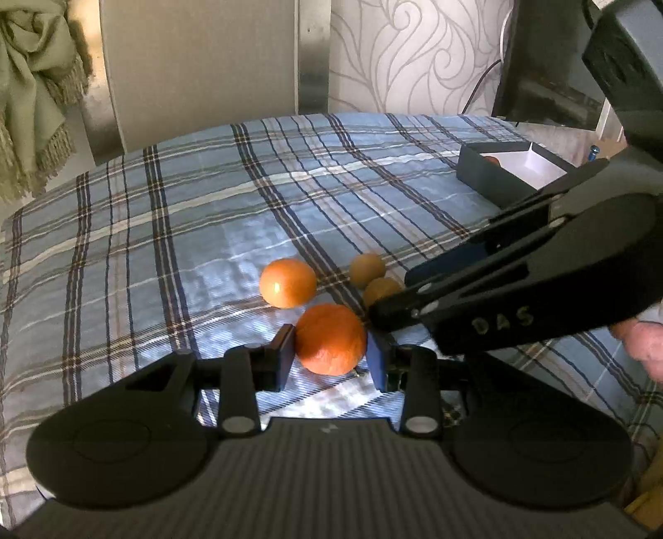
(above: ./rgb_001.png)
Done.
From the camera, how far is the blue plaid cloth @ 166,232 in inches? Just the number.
9.5
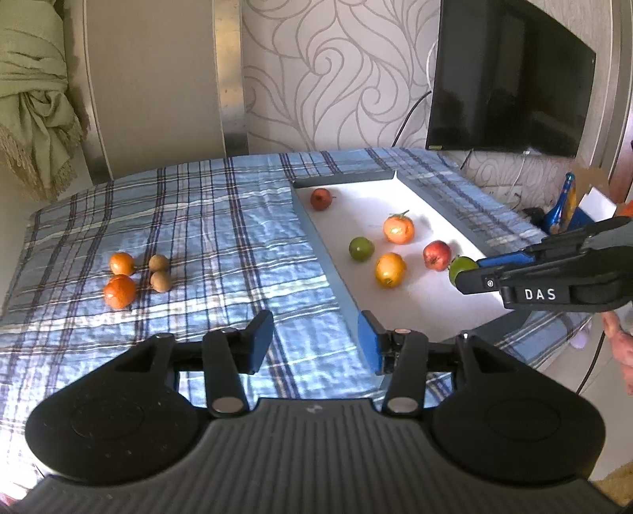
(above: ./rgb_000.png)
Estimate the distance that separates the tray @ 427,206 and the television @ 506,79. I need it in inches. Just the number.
25.3
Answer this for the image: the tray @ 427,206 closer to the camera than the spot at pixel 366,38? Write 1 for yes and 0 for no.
1
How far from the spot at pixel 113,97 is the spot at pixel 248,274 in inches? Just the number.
20.5
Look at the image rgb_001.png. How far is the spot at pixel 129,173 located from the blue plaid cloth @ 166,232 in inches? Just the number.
4.3
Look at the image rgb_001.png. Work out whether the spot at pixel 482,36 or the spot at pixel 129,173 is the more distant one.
spot at pixel 482,36
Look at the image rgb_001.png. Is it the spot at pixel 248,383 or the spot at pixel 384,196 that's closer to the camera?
spot at pixel 248,383
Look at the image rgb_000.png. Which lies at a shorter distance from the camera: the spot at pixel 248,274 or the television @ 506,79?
spot at pixel 248,274
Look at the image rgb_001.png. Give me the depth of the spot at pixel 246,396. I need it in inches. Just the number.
2.8
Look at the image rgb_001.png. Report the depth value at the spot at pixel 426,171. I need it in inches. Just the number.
13.5
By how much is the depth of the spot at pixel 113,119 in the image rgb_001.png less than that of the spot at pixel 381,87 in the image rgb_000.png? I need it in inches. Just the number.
13.1
